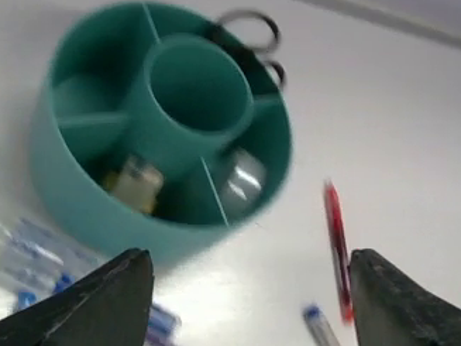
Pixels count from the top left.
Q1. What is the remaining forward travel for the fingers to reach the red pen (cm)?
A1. 21.4 cm.

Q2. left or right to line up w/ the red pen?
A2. Right.

